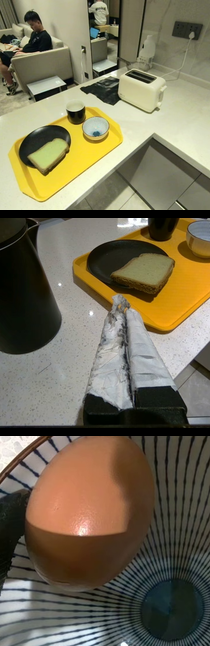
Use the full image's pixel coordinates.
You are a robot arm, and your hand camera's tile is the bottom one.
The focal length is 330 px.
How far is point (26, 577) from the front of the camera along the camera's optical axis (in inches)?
5.76

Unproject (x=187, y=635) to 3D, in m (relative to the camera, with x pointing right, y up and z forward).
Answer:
(0.040, -0.046, 0.161)

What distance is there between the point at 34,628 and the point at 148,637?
0.054 m

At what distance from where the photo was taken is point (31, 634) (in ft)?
0.496

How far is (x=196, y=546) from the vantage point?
154mm

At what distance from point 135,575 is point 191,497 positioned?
0.145 ft

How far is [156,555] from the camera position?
0.153m

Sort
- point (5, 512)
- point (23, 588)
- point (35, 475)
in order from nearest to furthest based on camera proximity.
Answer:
1. point (5, 512)
2. point (35, 475)
3. point (23, 588)

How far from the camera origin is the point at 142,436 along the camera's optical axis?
0.140 m

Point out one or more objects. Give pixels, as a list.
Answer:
- egg (89, 509)

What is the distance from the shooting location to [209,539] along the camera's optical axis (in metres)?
0.153

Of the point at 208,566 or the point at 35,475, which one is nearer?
the point at 35,475

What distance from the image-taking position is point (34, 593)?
148mm

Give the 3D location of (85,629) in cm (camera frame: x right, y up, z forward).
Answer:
(-0.9, -4.1, 15.6)

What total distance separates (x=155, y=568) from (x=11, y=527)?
0.073 metres

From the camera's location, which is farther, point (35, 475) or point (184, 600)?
point (184, 600)

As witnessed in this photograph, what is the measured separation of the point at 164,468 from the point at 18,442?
6.5 cm

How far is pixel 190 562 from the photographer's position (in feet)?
0.508
